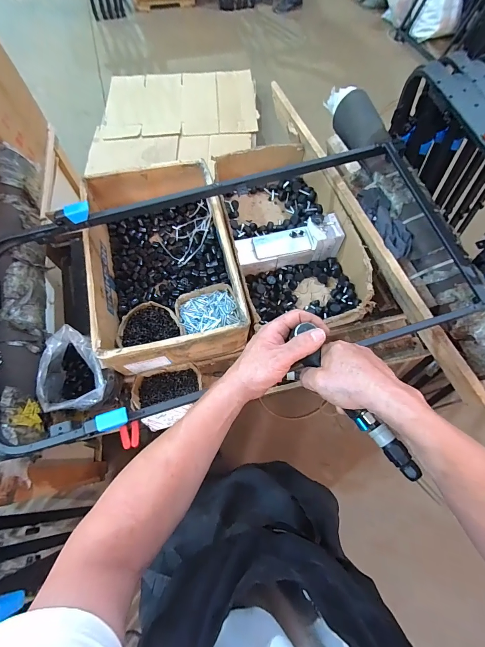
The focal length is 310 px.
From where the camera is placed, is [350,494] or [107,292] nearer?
[107,292]

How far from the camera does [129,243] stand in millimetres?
936

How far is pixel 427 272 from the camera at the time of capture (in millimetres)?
754

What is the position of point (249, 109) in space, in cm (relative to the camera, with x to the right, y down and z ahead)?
(4.3, -139.4, 201.9)

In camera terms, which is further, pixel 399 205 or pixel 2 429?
pixel 399 205

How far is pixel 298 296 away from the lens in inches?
35.34

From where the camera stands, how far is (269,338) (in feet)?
1.37

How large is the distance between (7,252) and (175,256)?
40.4cm

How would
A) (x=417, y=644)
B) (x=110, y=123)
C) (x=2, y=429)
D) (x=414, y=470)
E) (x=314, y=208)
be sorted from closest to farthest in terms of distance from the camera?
1. (x=414, y=470)
2. (x=2, y=429)
3. (x=314, y=208)
4. (x=417, y=644)
5. (x=110, y=123)

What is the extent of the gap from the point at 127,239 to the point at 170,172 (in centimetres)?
23.2

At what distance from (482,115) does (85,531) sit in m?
0.98

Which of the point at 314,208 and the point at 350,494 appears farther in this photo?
the point at 350,494

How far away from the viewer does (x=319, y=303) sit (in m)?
0.87

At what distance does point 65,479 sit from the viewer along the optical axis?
894 millimetres

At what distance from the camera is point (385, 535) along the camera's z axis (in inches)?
50.99

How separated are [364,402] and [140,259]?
780 millimetres

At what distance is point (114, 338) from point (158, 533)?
51.6 centimetres

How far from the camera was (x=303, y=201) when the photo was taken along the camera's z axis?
1003 millimetres

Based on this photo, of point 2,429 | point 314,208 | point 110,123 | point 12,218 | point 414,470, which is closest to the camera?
point 414,470

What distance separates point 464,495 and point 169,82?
262.3 centimetres

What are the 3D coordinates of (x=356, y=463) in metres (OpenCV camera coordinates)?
(0.481, 0.591, 1.309)

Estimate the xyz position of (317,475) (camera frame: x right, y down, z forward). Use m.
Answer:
(0.333, 0.673, 1.373)

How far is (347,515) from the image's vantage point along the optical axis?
4.306 feet
